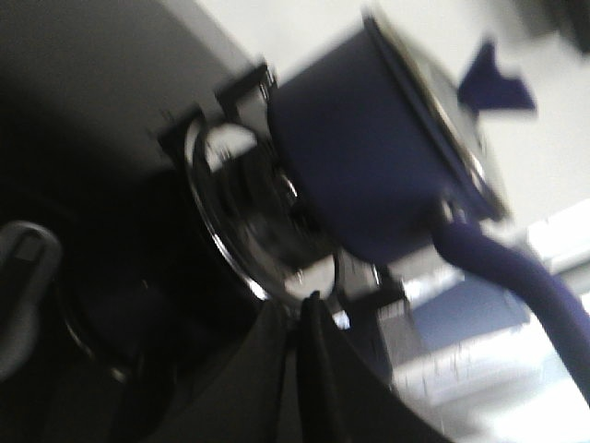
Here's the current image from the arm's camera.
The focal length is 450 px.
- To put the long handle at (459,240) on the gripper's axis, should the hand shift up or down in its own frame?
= down
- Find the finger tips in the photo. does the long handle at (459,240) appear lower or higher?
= higher
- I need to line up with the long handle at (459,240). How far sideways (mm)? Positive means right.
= 81
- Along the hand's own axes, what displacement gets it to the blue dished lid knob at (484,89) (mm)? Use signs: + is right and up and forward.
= (119, 38, 187)
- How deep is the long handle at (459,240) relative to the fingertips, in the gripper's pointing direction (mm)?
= 103
